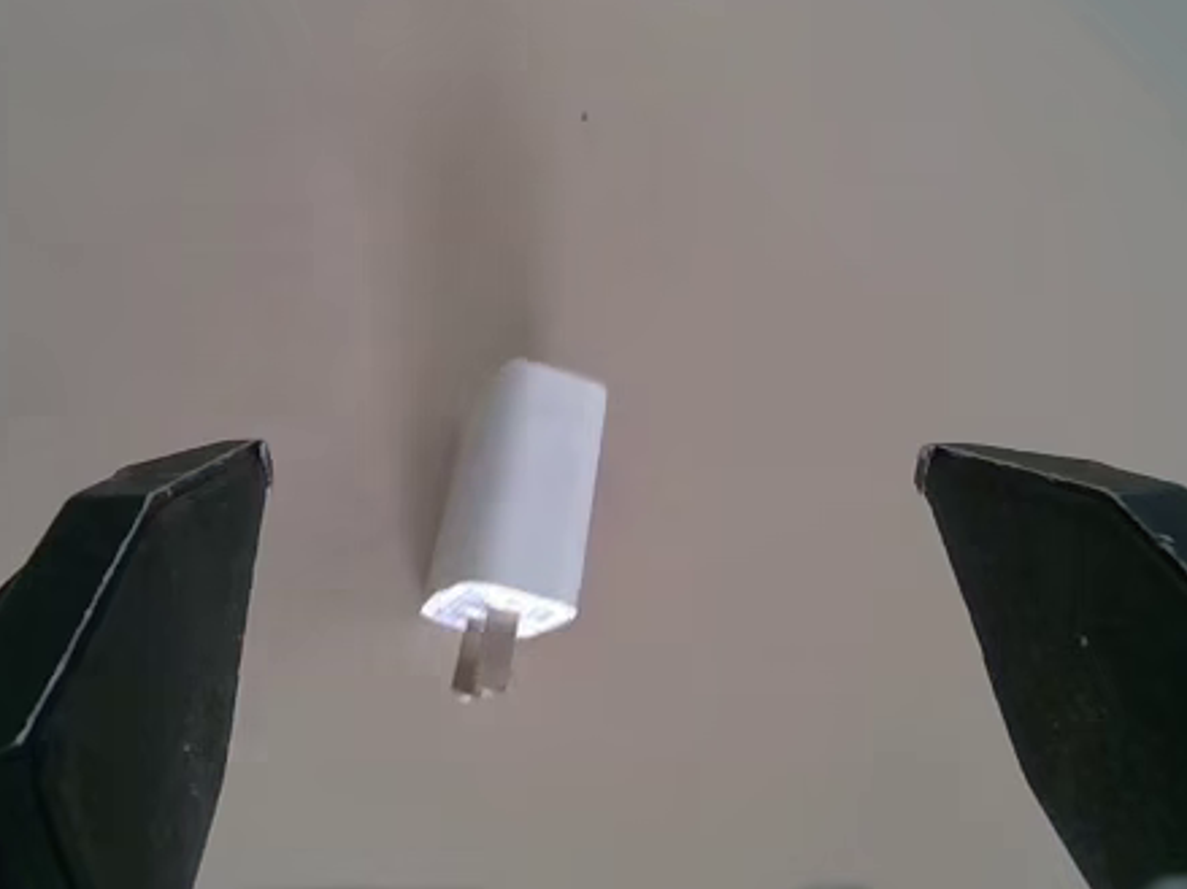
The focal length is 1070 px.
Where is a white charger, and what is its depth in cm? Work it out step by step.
Pixel: (525, 493)
Edge pixels: (483, 696), (543, 367)
Size in the image = sqrt((543 - 483)^2 + (696 - 367)^2) = 334 px
True size: about 6.6 cm
Depth = focal length * true size / size in the image = 1070 * 6.6 / 334 = 21.1 cm
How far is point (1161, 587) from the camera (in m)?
0.070
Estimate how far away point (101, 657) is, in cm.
6.5
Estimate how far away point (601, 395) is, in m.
0.227
